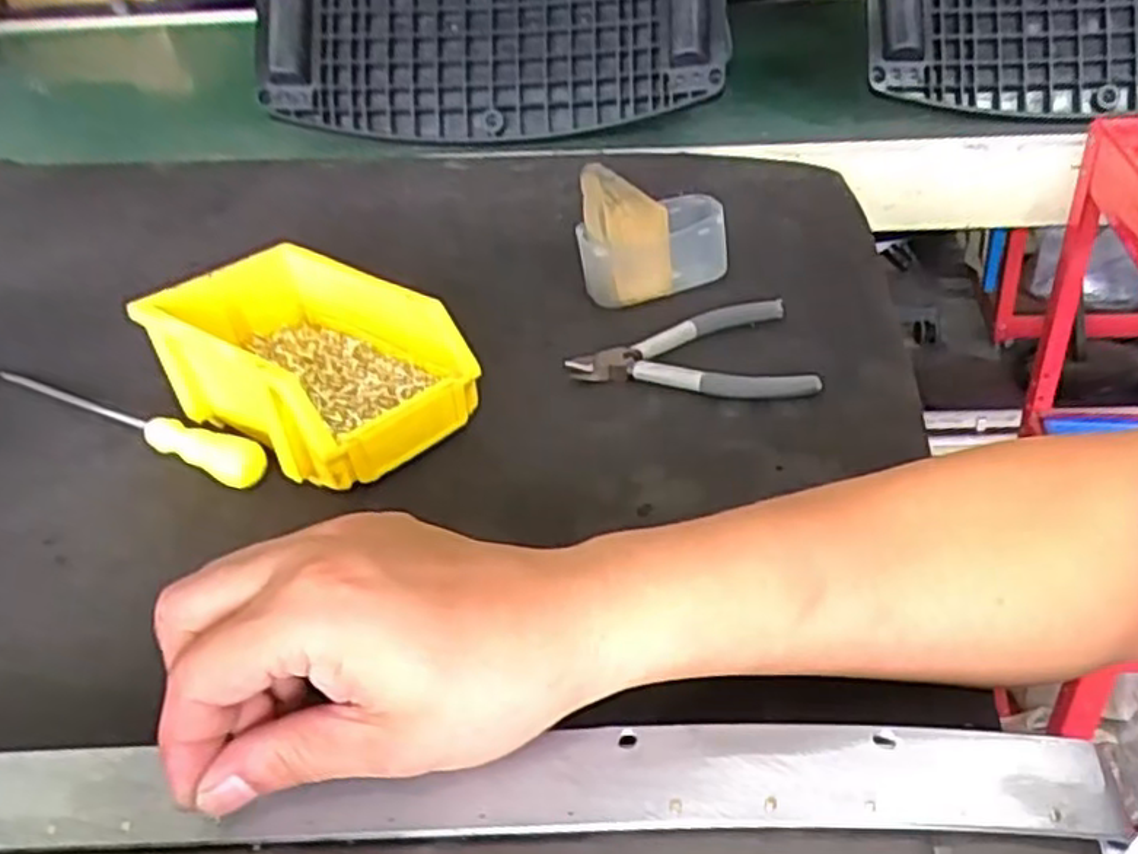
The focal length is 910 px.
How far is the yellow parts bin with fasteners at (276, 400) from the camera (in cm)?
49.3
